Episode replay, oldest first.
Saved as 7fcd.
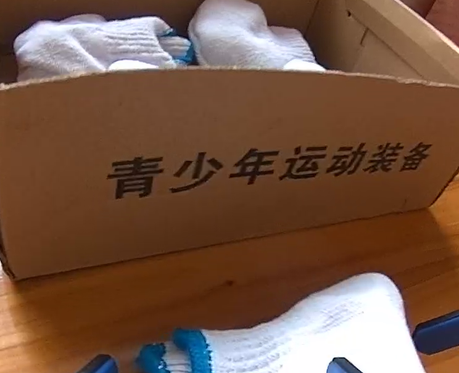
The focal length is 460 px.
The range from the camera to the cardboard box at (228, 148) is 19.8 centimeters.
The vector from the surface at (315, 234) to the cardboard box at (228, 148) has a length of 10.3 centimeters.
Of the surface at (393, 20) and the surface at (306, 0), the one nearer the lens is the surface at (393, 20).
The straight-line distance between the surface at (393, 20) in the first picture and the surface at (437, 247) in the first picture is 17.7 centimeters.
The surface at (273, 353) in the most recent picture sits 16.2 centimeters from the camera.
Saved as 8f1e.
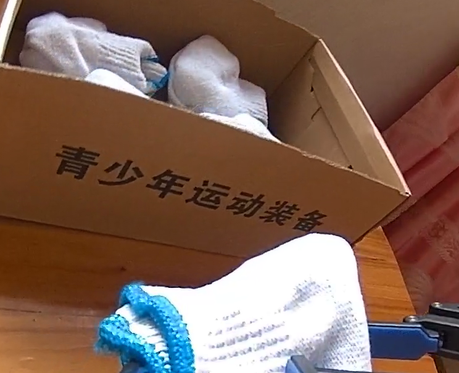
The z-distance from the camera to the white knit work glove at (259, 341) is 14.9 centimeters.
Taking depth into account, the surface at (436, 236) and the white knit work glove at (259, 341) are 102.8 centimeters apart.
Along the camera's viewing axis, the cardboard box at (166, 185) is 26.8 centimeters out.
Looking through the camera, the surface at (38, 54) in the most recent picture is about 30.9 centimeters away.
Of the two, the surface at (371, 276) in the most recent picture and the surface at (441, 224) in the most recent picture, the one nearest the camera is the surface at (371, 276) in the most recent picture.
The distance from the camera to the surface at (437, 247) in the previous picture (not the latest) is 29.9 centimeters.
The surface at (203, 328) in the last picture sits 14.2 centimeters from the camera.
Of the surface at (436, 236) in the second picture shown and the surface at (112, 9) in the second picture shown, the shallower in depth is the surface at (112, 9) in the second picture shown.
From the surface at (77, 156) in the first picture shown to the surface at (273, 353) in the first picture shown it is 10.4 centimeters.
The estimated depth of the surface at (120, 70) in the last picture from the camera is 34.2 centimeters.
